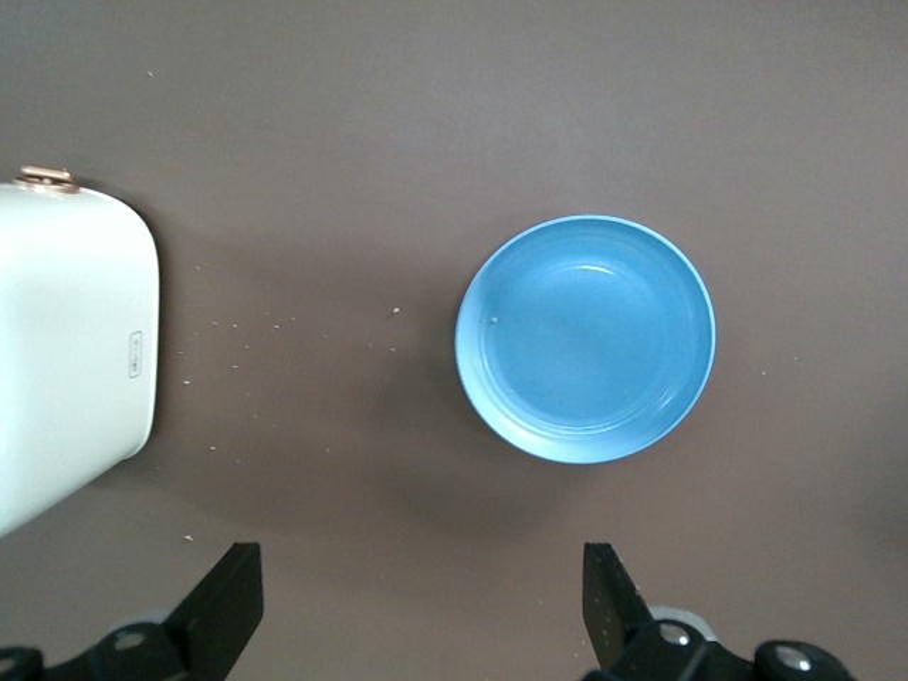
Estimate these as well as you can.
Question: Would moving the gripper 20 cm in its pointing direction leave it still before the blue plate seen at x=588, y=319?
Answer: yes

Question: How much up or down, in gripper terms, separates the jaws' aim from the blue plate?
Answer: 5.9 cm up relative to the gripper axis.

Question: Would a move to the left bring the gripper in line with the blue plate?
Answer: no

